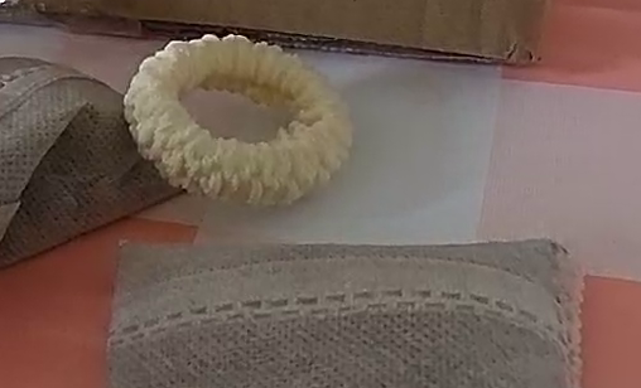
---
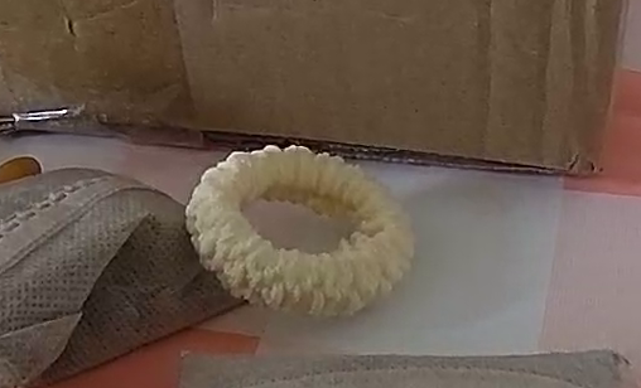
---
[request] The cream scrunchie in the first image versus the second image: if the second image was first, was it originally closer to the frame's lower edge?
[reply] yes
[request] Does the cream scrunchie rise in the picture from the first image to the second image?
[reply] no
